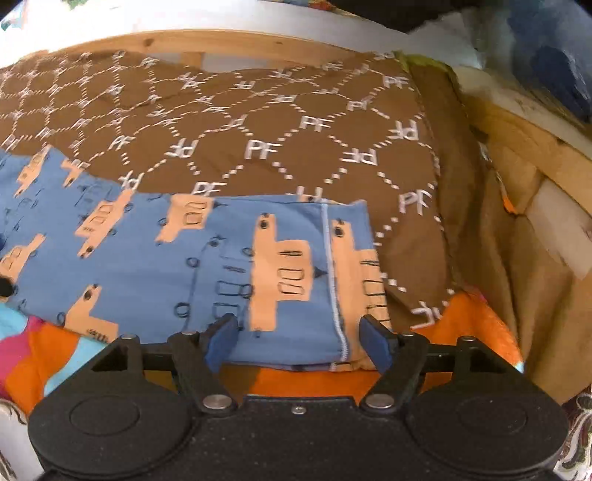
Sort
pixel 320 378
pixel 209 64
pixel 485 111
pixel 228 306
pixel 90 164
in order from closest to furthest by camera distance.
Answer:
pixel 320 378
pixel 228 306
pixel 90 164
pixel 485 111
pixel 209 64

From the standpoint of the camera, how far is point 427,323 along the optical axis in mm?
148

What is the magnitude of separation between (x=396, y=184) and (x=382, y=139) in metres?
0.066

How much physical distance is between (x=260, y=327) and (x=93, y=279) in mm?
130

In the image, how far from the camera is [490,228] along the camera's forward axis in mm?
160

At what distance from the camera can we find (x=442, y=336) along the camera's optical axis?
5.22 inches

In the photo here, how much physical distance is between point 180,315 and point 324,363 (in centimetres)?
8.6

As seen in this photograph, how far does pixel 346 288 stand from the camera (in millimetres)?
170

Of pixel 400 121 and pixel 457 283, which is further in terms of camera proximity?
pixel 400 121

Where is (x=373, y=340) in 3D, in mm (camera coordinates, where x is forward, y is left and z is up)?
(109, -31, -35)

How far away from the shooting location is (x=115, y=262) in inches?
6.89

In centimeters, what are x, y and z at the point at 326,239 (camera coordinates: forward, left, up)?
(19.5, -1.9, 1.2)

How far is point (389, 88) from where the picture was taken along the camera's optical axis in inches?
11.50

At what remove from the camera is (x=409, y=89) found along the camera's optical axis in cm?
28.4

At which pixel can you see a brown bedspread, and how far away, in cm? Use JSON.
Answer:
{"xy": [281, 122], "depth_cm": 28.0}

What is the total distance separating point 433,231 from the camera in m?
0.195

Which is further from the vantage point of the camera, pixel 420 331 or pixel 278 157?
pixel 278 157
